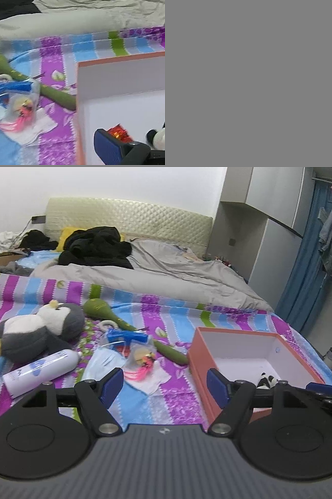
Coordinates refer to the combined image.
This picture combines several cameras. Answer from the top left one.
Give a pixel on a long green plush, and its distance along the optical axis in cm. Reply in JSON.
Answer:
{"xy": [0, 66], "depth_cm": 72.8}

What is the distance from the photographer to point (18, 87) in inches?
23.07

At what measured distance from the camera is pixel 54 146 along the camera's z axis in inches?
17.99

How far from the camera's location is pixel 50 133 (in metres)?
0.507

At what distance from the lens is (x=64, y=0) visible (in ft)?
3.696

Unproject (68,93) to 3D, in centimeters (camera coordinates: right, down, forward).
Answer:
(-3.9, 3.0, 61.6)

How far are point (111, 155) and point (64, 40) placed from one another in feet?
2.411

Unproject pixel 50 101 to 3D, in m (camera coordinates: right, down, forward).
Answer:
(-0.089, 0.053, 0.597)

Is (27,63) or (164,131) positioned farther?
(27,63)

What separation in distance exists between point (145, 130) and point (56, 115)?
22.7cm

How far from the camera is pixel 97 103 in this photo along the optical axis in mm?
576

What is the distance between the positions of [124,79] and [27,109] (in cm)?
25.6

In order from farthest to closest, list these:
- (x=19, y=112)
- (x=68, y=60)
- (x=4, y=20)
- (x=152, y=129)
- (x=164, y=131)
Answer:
(x=4, y=20)
(x=68, y=60)
(x=19, y=112)
(x=152, y=129)
(x=164, y=131)

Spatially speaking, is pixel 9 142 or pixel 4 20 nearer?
pixel 9 142

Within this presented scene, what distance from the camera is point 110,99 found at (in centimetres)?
57.8

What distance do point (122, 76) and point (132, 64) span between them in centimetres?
4.1

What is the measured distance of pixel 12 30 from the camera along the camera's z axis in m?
0.874

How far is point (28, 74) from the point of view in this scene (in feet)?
2.317
